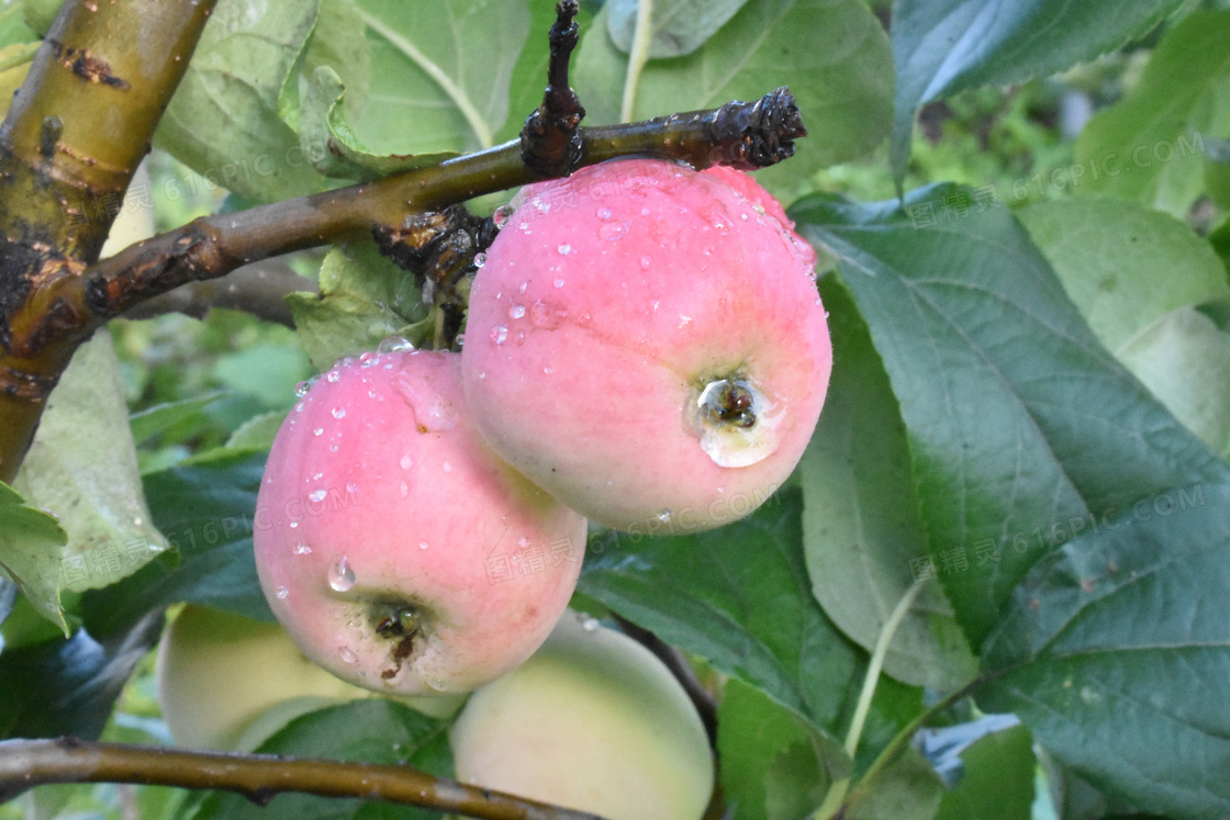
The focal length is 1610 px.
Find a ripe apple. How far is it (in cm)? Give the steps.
Location: (649, 344)
Opposite edges: (572, 177), (730, 520)
Apparent span = sqrt((730 - 572)**2 + (520 - 177)**2) = 378 px
Real span ~ 5.5 cm
Depth = focal length * real span / apparent span = 1610 * 5.5 / 378 = 23.4 cm
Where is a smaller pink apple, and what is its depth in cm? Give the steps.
Location: (407, 532)
Opposite edges: (316, 382), (495, 675)
Apparent span = sqrt((495 - 316)**2 + (675 - 382)**2) = 343 px
Real span ~ 5.3 cm
Depth = focal length * real span / apparent span = 1610 * 5.3 / 343 = 24.9 cm
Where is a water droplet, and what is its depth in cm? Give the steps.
Location: (737, 422)
Opposite edges: (707, 383), (764, 459)
Apparent span = sqrt((764 - 707)**2 + (459 - 383)**2) = 95 px
Real span ~ 1.4 cm
Depth = focal length * real span / apparent span = 1610 * 1.4 / 95 = 23.7 cm
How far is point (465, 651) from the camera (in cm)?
25.6
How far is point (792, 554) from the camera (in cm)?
35.7
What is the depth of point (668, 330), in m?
0.228
